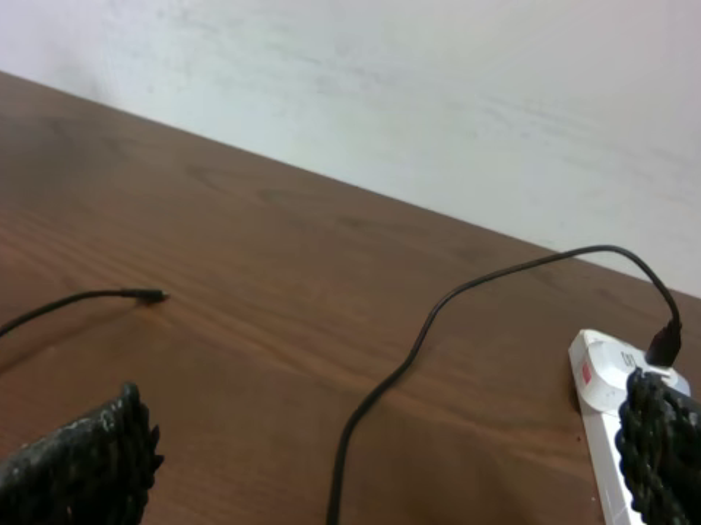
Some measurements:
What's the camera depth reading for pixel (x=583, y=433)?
around 32.2 centimetres
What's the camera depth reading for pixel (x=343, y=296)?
around 40.9 centimetres
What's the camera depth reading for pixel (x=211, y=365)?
around 31.8 centimetres
